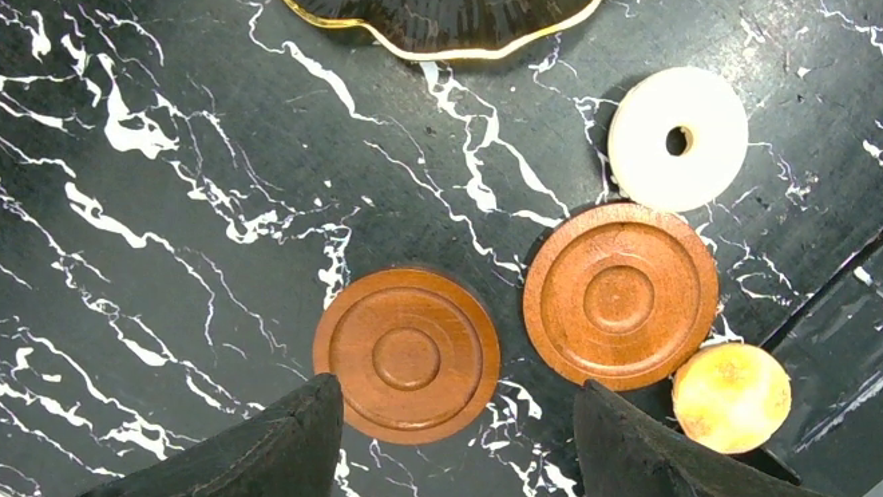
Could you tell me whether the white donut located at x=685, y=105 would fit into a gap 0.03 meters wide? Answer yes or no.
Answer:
no
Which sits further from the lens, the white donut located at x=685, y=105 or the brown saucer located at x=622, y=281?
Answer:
brown saucer
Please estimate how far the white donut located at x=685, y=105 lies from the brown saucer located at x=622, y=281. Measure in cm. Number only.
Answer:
9.8
